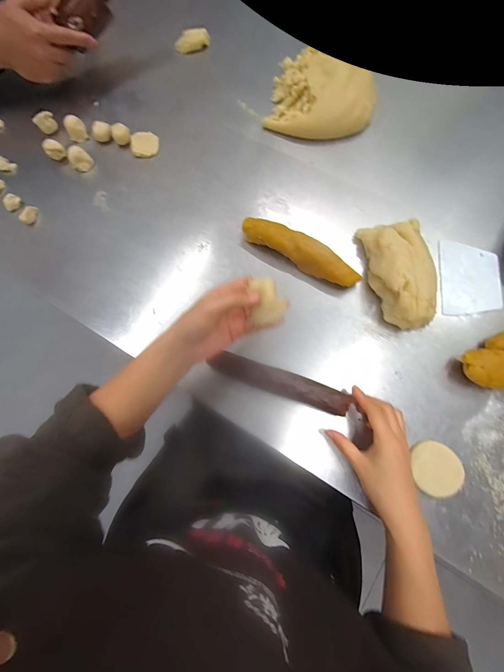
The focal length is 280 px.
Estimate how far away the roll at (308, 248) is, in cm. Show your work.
Opposite edges: (244, 219), (357, 283)
Physical size ≈ 19.9 cm
Size in pixels = √((357 - 244)² + (283 - 219)²) = 130 px
Depth = focal length × physical size / size in pixels = 280 × 19.9 / 130 = 42.9 cm
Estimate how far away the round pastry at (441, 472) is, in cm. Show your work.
Opposite edges: (435, 441), (435, 498)
Physical size ≈ 7.3 cm
Size in pixels = 498 - 441 = 57 px
Depth = focal length × physical size / size in pixels = 280 × 7.3 / 57 = 35.9 cm
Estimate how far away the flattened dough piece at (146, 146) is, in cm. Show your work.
Opposite edges: (129, 145), (159, 145)
Physical size ≈ 5.5 cm
Size in pixels = 159 - 129 = 30 px
Depth = focal length × physical size / size in pixels = 280 × 5.5 / 30 = 51.3 cm
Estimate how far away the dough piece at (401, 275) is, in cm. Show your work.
Opposite edges: (387, 225), (416, 329)
Physical size ≈ 15.9 cm
Size in pixels = √((416 - 387)² + (329 - 225)²) = 108 px
Depth = focal length × physical size / size in pixels = 280 × 15.9 / 108 = 41.2 cm
